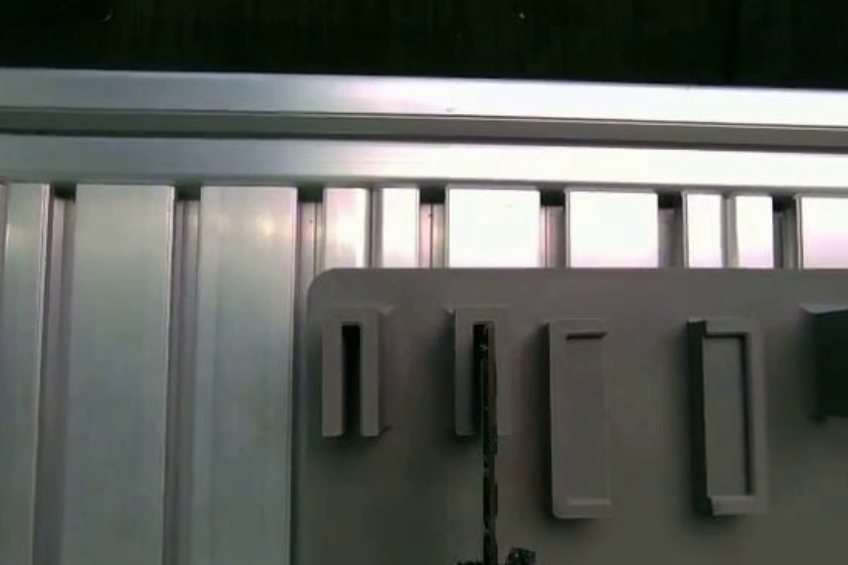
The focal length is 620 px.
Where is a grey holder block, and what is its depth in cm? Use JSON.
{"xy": [726, 375], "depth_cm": 18.3}
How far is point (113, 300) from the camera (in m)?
0.19
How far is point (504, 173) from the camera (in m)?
0.20
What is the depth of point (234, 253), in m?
0.20
